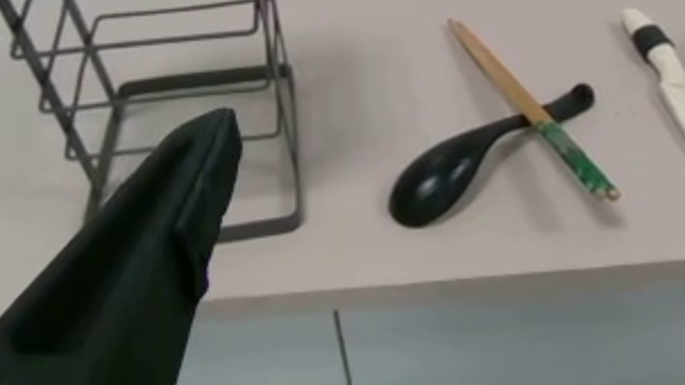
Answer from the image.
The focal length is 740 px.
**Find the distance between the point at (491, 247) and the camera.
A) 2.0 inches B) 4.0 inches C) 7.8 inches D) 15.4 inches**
D

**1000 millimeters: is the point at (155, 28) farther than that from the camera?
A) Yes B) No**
B

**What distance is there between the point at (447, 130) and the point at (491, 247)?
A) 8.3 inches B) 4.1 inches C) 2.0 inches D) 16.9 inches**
B

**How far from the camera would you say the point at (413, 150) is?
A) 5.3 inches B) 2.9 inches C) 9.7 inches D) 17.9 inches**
D

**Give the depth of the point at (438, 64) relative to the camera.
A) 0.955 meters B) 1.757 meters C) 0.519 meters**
C

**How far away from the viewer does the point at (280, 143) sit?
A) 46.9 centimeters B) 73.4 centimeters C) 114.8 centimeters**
A

